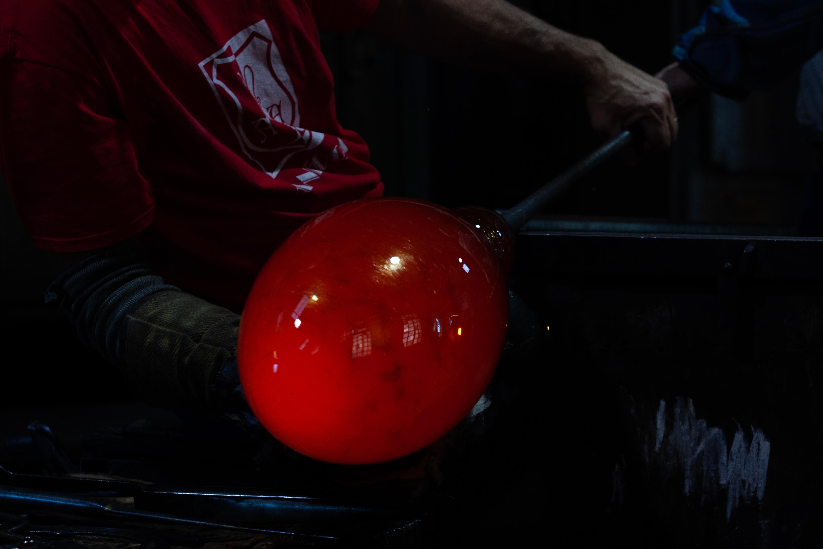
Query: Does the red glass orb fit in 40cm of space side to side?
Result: Yes.
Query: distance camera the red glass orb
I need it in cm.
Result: 94.8cm.
